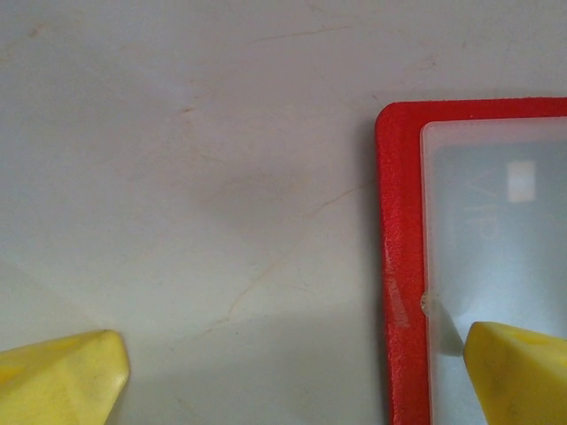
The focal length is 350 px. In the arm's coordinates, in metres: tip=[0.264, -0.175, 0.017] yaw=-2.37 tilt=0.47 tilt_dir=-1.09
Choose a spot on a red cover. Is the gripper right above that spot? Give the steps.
Red cover: pixel (400, 123)
Spot straight below the gripper: (287, 337)
Offset right in the picture ~ 0.032 m
Offset up in the picture ~ 0.059 m
Picture right, in the arm's axes = (cos(yaw), sin(yaw)) = (cos(-2.37), sin(-2.37)) = (-0.717, -0.697)
Picture up, in the arm's axes = (-sin(yaw), cos(yaw)) = (0.697, -0.717)
Move = offset right * picture right + offset up * picture up = 0.032 * (-0.717, -0.697) + 0.059 * (0.697, -0.717) = (0.018, -0.065) m
Target = tip + move = (0.264, -0.175) + (0.018, -0.065) = (0.282, -0.240) m
Distance to move = sqrt(0.018**2 + (-0.065)**2) = 0.067 m
Lined up (within 0.02 m)? 0.067 >= 0.02, so no
